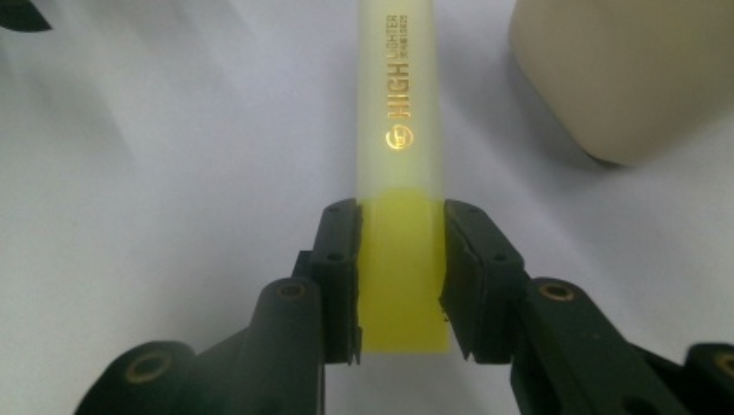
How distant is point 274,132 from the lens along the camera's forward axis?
0.16m

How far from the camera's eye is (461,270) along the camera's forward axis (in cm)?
7.7

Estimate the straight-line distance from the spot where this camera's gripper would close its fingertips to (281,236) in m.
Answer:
0.06

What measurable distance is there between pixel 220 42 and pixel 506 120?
0.452 ft

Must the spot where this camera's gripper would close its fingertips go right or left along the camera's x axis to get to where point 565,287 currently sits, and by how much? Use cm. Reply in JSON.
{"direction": "right", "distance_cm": 2.7}

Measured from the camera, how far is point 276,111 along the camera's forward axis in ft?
0.55

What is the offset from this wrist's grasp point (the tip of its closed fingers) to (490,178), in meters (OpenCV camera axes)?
(0.041, -0.018, 0.037)

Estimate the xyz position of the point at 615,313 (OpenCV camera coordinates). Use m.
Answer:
(0.088, 0.038, 0.131)

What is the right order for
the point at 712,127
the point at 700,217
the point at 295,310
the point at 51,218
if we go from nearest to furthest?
the point at 295,310
the point at 712,127
the point at 700,217
the point at 51,218

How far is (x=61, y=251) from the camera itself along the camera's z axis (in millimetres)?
156

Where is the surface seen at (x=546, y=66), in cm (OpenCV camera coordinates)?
(6.6, -5.2, 13.8)

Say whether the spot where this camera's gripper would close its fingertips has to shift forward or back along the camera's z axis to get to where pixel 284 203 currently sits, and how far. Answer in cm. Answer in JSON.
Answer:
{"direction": "forward", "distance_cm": 4.1}

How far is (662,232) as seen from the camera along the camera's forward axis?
13.8 cm

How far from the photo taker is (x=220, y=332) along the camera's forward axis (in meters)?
0.14

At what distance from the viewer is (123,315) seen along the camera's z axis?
14.6 cm

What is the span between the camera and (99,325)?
14.5 centimetres

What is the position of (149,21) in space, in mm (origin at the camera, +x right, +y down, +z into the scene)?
(-110, -94, 189)

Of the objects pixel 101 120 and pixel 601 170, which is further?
pixel 101 120

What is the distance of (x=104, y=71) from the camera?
0.18 metres

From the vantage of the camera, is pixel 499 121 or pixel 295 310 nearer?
pixel 295 310

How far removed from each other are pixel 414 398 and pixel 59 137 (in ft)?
0.63

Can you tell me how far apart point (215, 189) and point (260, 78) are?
2.19 inches

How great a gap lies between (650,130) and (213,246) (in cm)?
15.9

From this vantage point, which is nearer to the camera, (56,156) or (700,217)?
(700,217)

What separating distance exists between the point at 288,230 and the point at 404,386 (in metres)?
0.07

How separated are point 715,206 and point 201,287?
0.647ft

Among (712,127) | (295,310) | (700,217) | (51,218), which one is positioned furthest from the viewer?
(51,218)
